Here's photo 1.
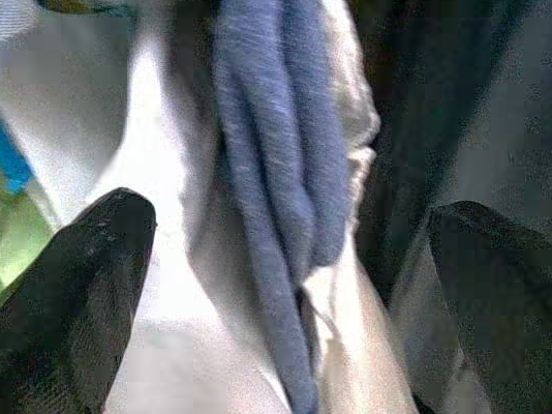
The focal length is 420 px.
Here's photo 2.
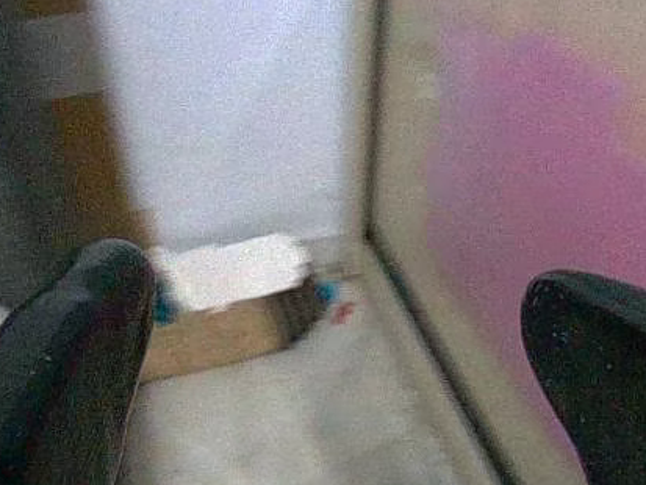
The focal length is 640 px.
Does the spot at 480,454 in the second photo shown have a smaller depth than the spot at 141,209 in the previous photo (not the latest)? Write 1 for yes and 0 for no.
0
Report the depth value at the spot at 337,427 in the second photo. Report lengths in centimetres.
Around 87.8 cm.
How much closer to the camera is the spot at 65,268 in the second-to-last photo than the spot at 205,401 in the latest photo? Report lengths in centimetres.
82.7 cm.
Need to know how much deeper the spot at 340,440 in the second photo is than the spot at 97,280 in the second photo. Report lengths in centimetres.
Around 78.6 cm.
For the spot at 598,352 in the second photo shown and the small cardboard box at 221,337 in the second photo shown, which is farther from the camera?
The small cardboard box at 221,337 in the second photo shown.
